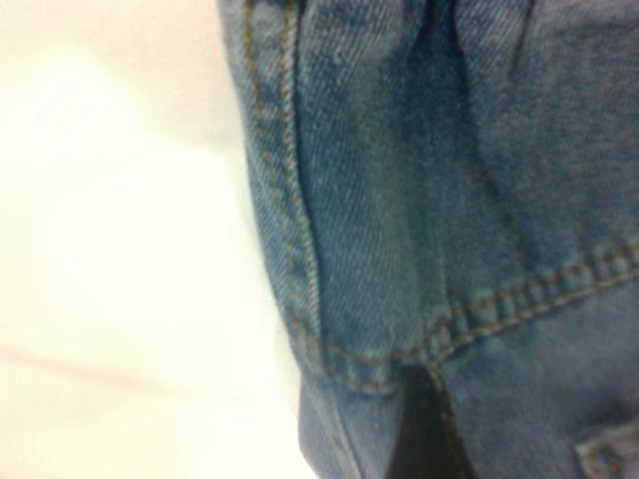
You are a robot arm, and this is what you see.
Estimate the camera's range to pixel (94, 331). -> 18.9 centimeters
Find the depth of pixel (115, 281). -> 18.1 centimeters
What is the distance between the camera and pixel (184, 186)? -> 16.8 centimeters
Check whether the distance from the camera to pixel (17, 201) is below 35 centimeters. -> yep
